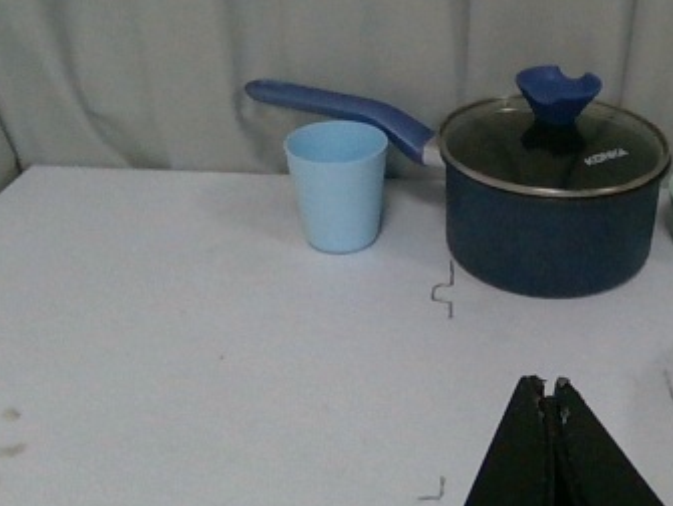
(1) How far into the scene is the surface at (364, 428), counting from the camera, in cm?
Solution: 47 centimetres.
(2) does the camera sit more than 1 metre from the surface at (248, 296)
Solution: No.
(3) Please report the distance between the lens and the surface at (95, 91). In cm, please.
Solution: 72 centimetres.
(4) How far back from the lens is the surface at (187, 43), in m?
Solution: 0.66 metres.
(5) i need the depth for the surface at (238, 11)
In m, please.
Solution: 0.65 metres.
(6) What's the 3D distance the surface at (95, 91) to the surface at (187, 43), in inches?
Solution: 4 inches.
